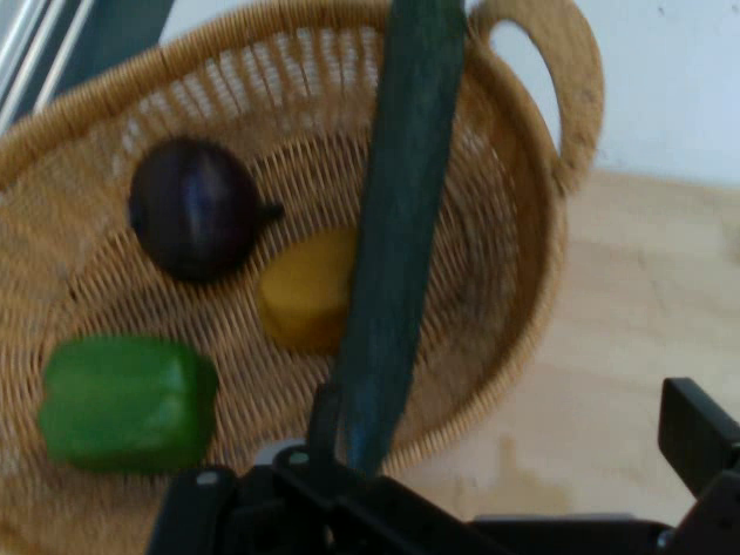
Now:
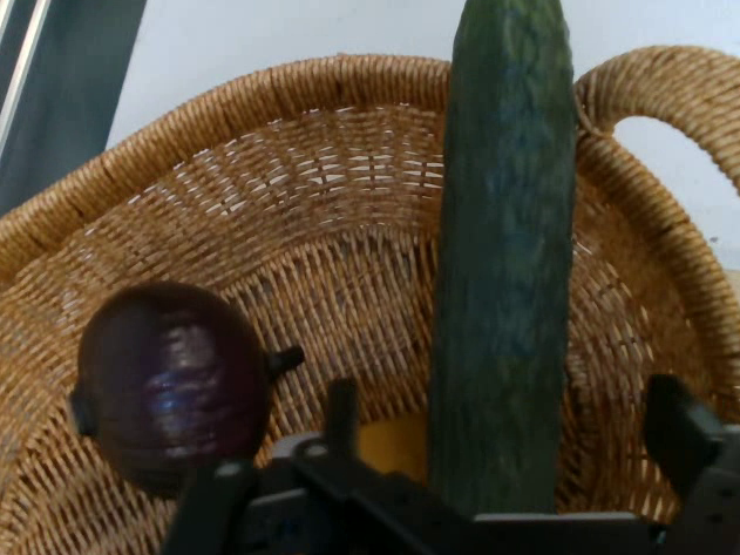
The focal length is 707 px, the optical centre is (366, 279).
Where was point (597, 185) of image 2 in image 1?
[483, 87]
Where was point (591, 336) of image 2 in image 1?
[480, 204]
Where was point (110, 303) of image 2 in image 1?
[156, 144]
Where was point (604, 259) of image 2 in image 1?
[491, 148]
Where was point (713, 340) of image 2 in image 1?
[540, 174]
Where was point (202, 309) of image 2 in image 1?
[219, 151]
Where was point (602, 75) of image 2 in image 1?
[484, 6]
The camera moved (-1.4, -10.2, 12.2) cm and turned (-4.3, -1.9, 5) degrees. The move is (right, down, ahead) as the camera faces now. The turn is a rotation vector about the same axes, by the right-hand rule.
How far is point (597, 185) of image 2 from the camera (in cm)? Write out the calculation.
In image 1: (483, 87)
Lens distortion: small
Corrected for the turn = (483, 87) rotated by (4.3, 1.9, -5) degrees = (490, 17)
Disparity in y = 17 - 185 = -168 px
Pixels from centre = 17 - 279 = -262 px
Depth = (focal length * move down - pixels from centre * move ahead) / disparity = (707 * (-10.2) - (-262) * 12.2) / (-168) = (-7211.4 - (-3196.4)) / (-168) = -4015 / (-168) = 23.9 cm
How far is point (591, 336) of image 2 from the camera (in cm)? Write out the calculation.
In image 1: (480, 204)
Lens distortion: small
Corrected for the turn = (480, 204) rotated by (4.3, 1.9, -5) degrees = (496, 138)
Disparity in y = 138 - 336 = -198 px
Pixels from centre = 138 - 279 = -141 px
Depth = (focal length * move down - pixels from centre * move ahead) / disparity = (707 * (-10.2) - (-141) * 12.2) / (-198) = (-7211.4 - (-1720.2)) / (-198) = -5491.2 / (-198) = 27.7 cm
